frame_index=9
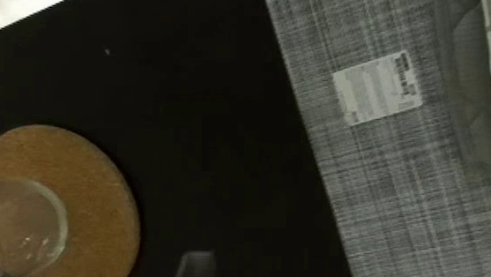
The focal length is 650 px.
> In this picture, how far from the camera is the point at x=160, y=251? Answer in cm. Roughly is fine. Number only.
61
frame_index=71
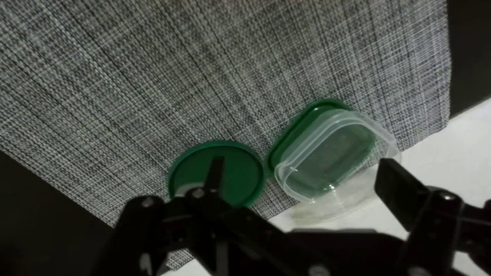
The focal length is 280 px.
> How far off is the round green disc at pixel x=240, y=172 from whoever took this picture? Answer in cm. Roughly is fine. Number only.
25
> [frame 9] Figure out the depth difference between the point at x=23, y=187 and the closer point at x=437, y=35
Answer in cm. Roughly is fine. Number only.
14
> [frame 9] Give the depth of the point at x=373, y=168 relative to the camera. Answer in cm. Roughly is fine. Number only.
53
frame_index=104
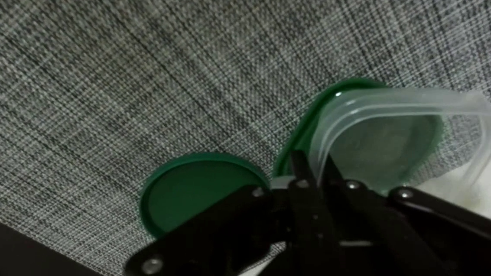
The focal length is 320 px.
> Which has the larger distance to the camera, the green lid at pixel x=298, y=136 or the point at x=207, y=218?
green lid at pixel x=298, y=136
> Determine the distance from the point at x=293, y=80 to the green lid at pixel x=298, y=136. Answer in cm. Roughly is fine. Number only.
3
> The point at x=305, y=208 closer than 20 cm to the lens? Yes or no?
Yes
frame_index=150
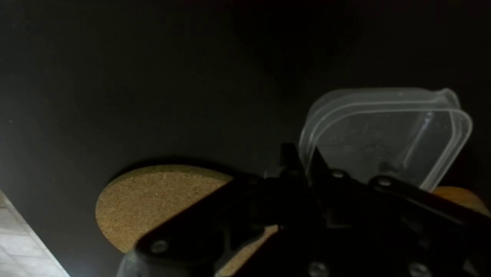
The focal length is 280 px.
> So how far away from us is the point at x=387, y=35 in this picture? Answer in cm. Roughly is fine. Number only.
15
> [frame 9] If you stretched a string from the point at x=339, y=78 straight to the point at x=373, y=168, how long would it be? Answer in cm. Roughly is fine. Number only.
8
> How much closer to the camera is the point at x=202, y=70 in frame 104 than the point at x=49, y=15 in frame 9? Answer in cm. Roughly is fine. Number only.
43
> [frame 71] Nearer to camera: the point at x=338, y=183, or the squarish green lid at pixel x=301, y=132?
squarish green lid at pixel x=301, y=132
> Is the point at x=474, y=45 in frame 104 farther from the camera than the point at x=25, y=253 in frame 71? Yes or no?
No
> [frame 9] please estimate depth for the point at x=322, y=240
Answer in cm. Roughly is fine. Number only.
56
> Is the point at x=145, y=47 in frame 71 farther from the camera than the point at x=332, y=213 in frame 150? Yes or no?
Yes
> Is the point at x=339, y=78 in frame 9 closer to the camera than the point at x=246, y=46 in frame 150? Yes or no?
No
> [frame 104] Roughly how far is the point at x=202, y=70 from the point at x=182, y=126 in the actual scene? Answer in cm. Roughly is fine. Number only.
4
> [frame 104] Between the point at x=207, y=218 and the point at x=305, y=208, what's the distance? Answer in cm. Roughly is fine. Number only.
3
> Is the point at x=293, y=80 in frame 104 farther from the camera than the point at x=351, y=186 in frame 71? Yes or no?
No
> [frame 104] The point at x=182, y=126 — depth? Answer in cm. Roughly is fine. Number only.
18
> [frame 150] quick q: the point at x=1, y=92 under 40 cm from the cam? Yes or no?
Yes
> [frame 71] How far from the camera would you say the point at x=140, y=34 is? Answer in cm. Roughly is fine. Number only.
18
